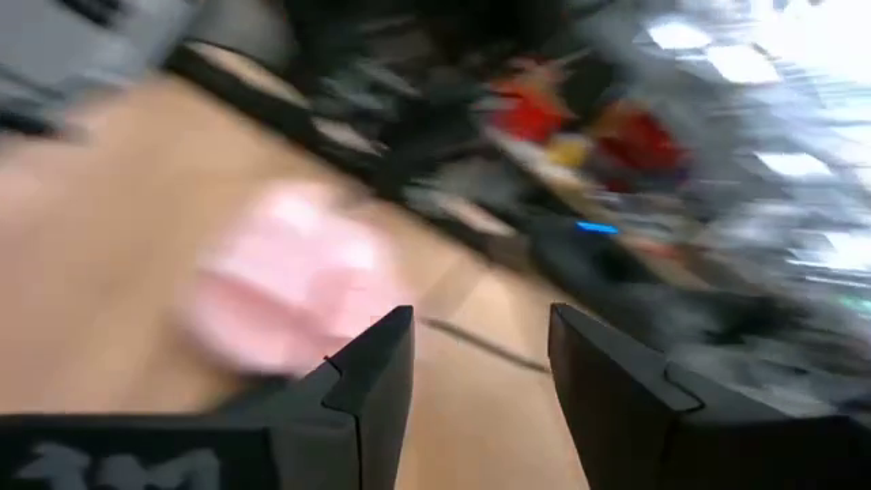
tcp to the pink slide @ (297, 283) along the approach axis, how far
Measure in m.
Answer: 0.251 metres
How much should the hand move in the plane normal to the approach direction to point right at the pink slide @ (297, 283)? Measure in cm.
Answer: left 13.3 centimetres, down 10.8 centimetres
